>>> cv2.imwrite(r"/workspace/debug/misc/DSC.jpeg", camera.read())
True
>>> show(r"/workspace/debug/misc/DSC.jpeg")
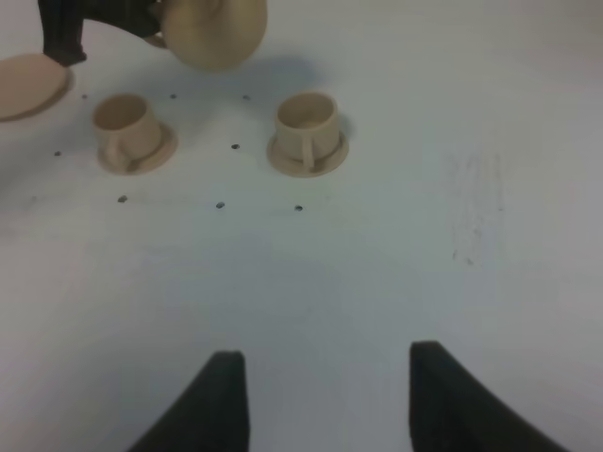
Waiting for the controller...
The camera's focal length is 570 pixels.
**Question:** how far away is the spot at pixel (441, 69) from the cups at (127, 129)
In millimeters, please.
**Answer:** 318 millimeters

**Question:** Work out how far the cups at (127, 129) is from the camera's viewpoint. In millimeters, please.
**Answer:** 496 millimeters

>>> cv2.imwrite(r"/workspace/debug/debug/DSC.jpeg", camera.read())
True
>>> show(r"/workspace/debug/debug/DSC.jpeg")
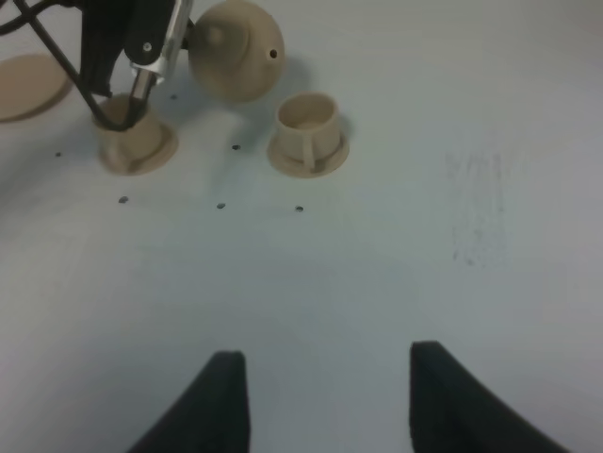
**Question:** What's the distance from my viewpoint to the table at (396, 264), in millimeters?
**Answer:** 433 millimeters

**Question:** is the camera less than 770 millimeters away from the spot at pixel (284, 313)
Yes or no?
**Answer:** yes

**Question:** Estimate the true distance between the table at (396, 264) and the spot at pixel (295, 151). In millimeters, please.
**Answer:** 135 millimeters

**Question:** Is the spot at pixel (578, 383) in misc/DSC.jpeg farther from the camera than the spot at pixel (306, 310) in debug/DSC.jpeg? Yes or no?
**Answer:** no

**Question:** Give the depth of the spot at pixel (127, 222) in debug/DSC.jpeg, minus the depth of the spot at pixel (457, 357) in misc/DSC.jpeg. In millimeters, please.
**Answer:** 114 millimeters

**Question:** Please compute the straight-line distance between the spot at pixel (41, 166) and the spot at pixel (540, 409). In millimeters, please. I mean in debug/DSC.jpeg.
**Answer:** 475 millimeters

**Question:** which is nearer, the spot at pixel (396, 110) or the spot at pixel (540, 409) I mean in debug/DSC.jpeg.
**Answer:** the spot at pixel (540, 409)

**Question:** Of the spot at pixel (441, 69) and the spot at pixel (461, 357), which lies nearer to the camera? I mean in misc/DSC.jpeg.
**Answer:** the spot at pixel (461, 357)

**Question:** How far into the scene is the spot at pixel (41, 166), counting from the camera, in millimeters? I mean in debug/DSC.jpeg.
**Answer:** 551 millimeters

